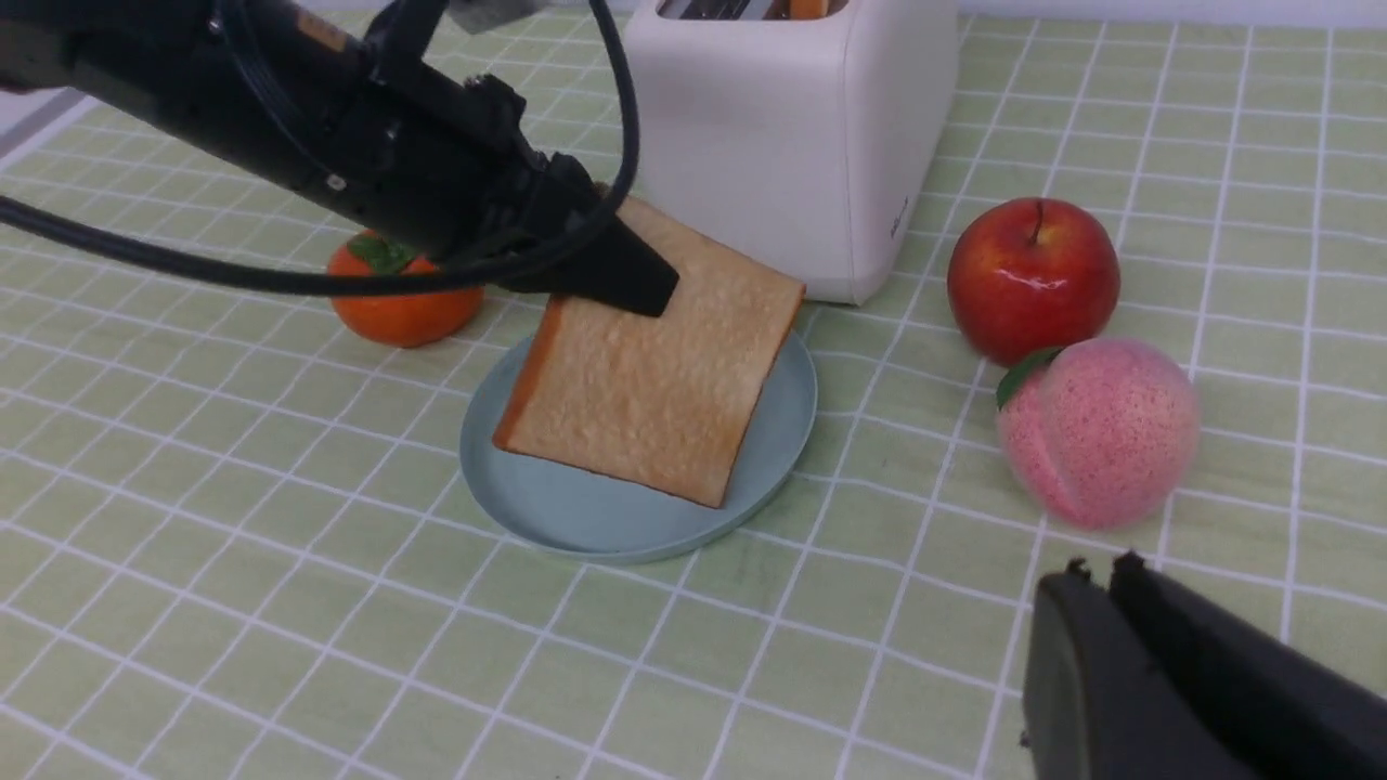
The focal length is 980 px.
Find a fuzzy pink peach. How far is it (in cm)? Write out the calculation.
Position in the image: (1100, 415)
Edge pixels: (1036, 498), (1172, 362)
Span in pixels = √((1172 − 1036)² + (498 − 362)²) = 192 px
True span ≈ 7.8 cm
Distance = focal length × true span ÷ span in pixels = 980 × 7.8 ÷ 192 = 39.8 cm
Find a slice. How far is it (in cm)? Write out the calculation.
Position in the image: (637, 386)
Edge pixels: (605, 475), (705, 236)
Span in pixels = √((705 − 605)² + (475 − 236)²) = 259 px
True span ≈ 11.5 cm
Distance = focal length × true span ÷ span in pixels = 980 × 11.5 ÷ 259 = 43.5 cm
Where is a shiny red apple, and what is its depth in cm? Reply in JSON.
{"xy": [1033, 263], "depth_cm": 46.2}
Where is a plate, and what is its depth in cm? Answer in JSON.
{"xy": [594, 518], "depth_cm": 48.8}
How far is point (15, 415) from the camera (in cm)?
63.9
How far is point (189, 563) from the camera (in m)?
0.520
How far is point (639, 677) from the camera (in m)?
0.427
